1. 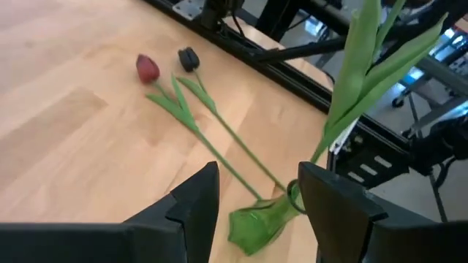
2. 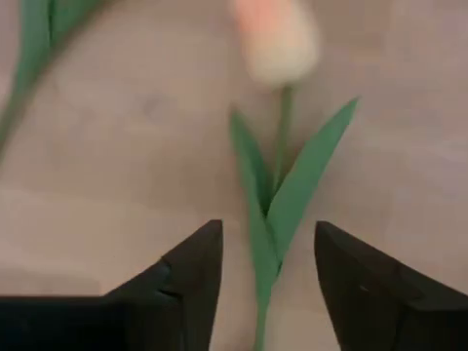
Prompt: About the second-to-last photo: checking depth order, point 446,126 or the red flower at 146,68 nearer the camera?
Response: the red flower at 146,68

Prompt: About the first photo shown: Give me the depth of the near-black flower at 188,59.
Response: 44.5 centimeters

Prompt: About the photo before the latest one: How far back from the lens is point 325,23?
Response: 93.9 centimeters

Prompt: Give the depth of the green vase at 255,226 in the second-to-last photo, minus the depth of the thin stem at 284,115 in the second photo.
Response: 14.4 centimeters

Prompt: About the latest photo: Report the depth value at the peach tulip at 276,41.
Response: 15.5 centimeters

